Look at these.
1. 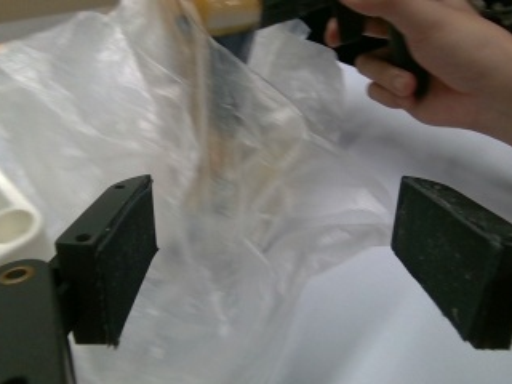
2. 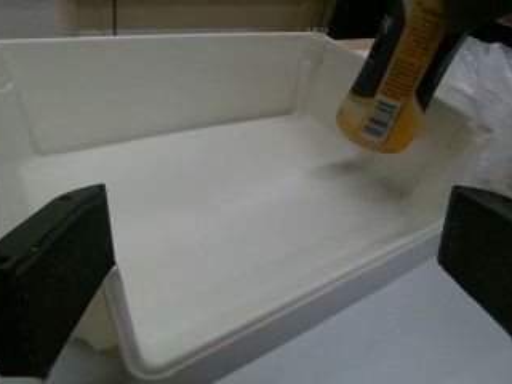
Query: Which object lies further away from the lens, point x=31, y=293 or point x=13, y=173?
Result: point x=13, y=173
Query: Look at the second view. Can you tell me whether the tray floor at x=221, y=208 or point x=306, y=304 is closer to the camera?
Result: point x=306, y=304
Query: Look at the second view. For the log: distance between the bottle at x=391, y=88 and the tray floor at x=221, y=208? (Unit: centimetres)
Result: 14.1 cm
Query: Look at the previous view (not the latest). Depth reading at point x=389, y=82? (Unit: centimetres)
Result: 25.1 cm
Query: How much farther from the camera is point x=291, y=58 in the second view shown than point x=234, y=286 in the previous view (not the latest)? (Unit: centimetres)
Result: 14.8 cm
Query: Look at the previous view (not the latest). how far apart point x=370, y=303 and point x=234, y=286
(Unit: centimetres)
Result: 8.0 cm
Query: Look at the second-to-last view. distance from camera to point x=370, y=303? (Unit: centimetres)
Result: 20.5 cm
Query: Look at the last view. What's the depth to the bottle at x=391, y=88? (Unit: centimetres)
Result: 23.4 cm
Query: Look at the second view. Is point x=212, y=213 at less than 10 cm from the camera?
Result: no
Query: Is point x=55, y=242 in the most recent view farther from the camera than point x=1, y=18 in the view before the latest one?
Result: no
